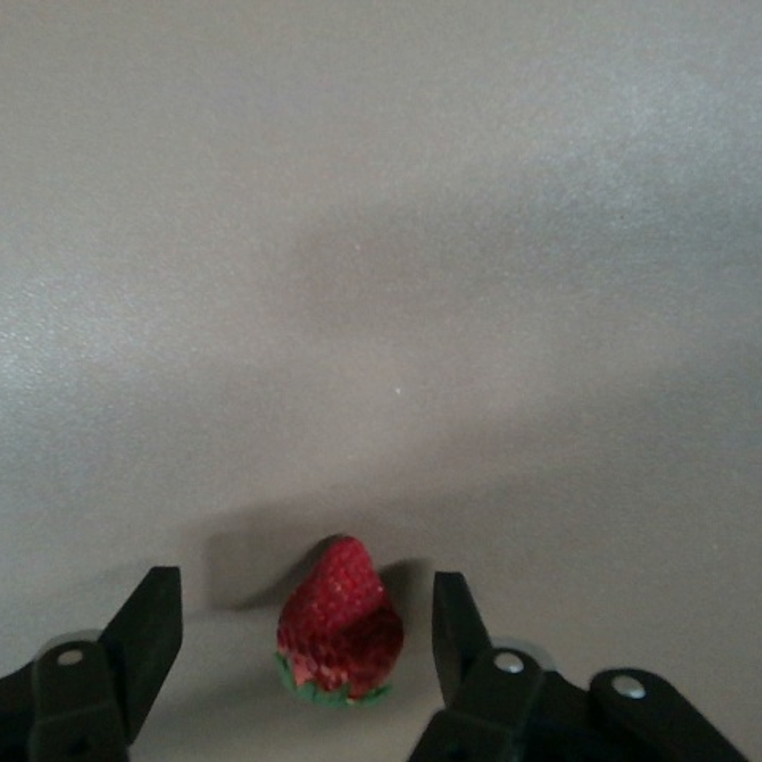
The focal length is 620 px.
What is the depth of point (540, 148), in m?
0.147
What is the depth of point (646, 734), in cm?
9.3
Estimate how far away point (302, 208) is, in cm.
14.9
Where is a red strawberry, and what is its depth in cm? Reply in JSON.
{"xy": [340, 623], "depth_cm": 14.8}
